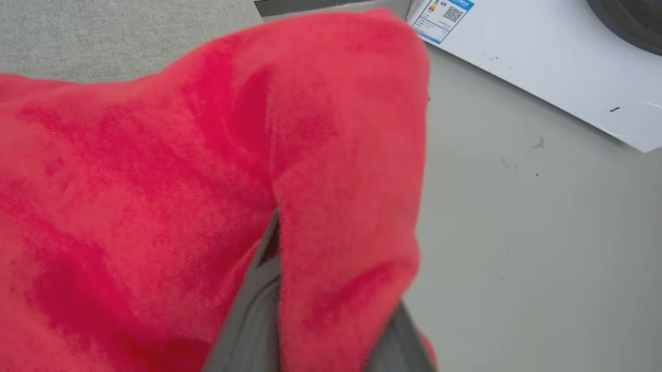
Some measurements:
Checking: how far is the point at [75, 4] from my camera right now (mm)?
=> 201 mm
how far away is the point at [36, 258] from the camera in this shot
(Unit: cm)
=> 11.2 cm
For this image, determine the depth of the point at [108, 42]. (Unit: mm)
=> 199 mm
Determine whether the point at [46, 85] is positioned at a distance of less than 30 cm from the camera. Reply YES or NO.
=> YES
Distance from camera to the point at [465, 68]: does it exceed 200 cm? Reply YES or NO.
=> NO
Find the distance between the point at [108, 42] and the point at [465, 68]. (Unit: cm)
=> 79.1 cm
